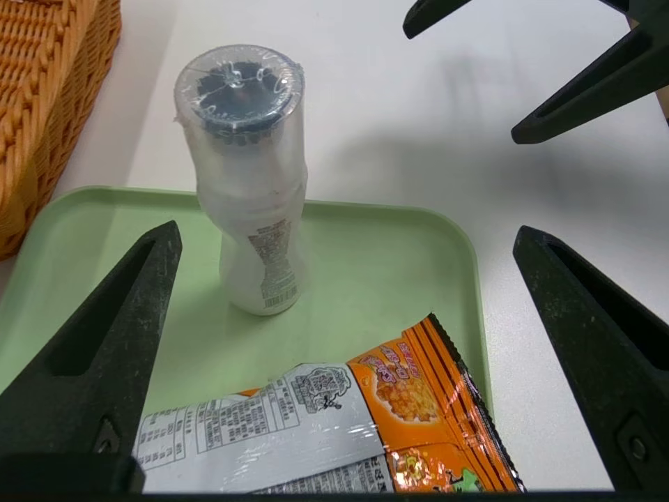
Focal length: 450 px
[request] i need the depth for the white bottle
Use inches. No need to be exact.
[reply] It's 6 inches away.
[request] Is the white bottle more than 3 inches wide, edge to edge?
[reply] no
